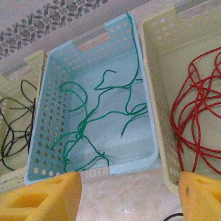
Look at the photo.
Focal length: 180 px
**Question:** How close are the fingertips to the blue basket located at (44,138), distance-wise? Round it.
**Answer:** 11 inches.

